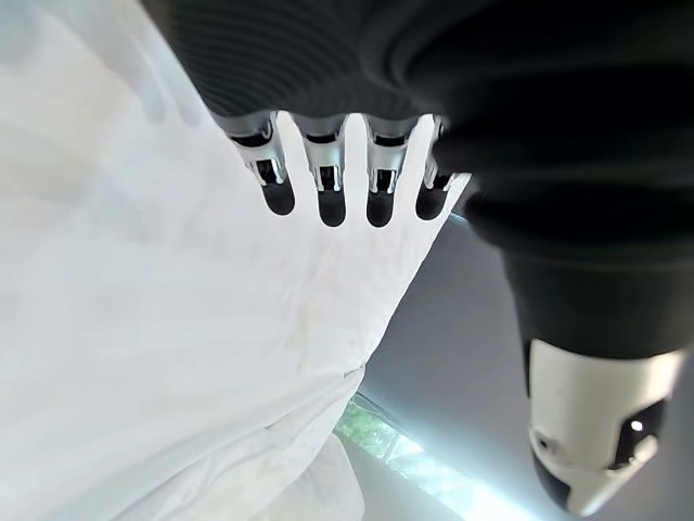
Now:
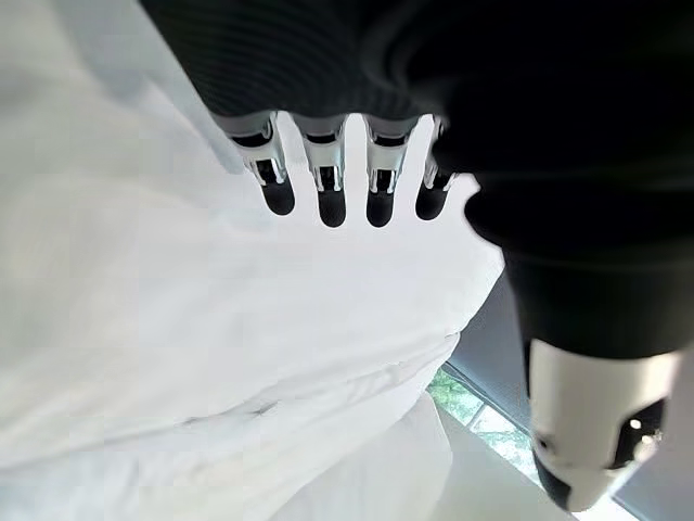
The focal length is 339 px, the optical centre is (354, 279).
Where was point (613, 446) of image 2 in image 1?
on the gripper
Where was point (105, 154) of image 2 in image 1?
out of view
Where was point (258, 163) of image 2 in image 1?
on the gripper
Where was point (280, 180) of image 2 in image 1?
on the gripper
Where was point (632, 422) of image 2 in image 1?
on the gripper
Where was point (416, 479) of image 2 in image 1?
out of view
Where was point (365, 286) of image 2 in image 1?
[182, 342]
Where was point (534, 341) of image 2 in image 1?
on the gripper
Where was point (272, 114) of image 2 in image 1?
on the gripper
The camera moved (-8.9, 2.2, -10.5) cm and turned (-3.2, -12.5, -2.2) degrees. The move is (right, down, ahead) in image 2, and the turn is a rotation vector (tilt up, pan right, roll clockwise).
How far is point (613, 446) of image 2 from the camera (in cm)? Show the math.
Match in image 1: it moves with the camera, so can't triangulate
Depth ~ 7.6 cm
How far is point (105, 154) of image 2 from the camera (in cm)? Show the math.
Match in image 1: out of view, so can't triangulate
Depth ~ 16.7 cm
